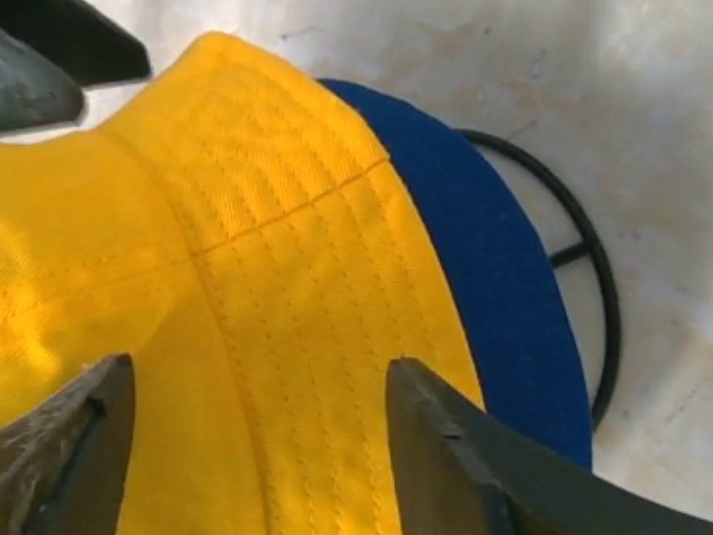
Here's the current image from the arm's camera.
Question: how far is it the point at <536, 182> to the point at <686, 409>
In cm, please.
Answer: 8.9 cm.

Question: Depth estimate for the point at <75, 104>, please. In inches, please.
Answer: 8.5 in.

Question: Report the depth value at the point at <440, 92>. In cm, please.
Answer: 30.3 cm.

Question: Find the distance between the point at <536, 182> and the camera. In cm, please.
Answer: 27.9 cm.

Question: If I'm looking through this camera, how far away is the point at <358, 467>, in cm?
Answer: 15.6 cm.

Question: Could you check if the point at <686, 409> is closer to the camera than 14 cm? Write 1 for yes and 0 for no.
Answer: 0

